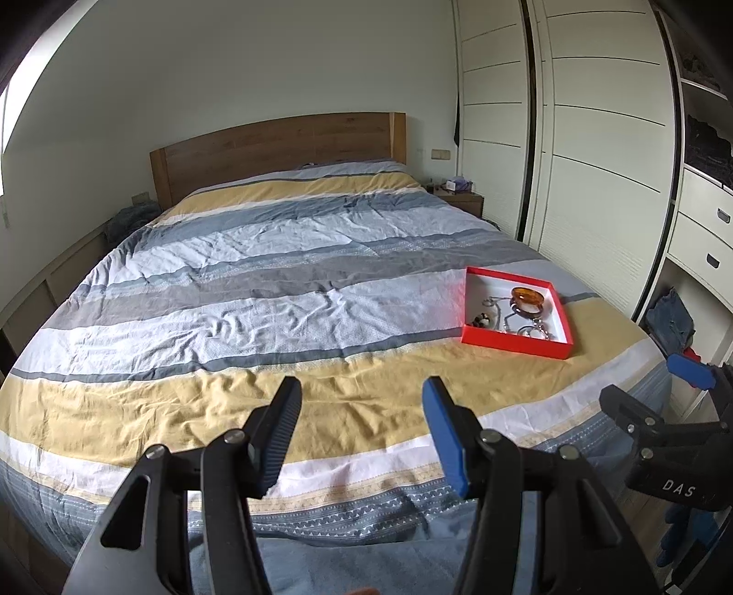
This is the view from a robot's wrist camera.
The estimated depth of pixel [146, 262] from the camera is 80.5 cm.
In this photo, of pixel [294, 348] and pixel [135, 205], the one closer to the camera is pixel [294, 348].
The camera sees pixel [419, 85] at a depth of 158.8 cm.
